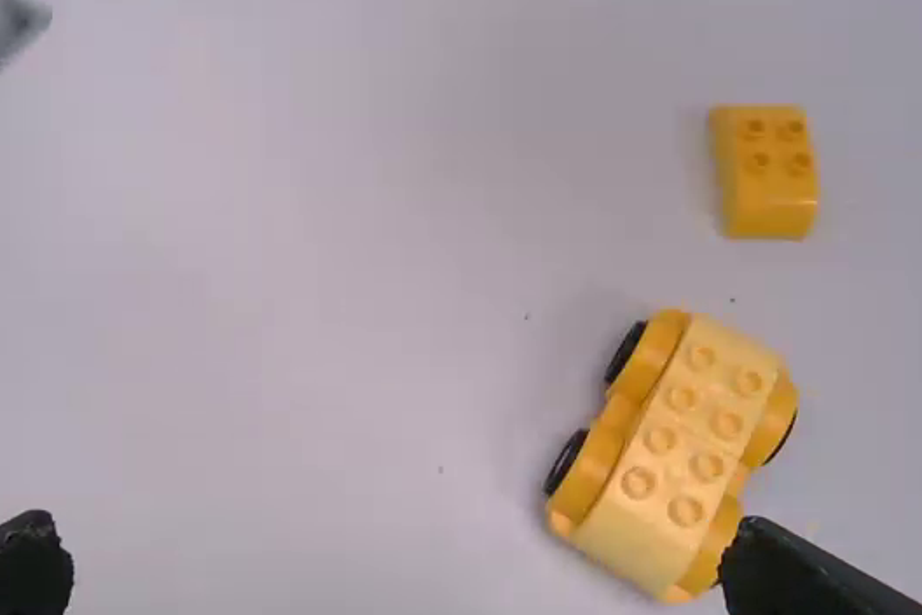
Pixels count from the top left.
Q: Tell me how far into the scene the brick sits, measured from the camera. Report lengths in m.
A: 0.275
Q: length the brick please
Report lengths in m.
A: 0.058
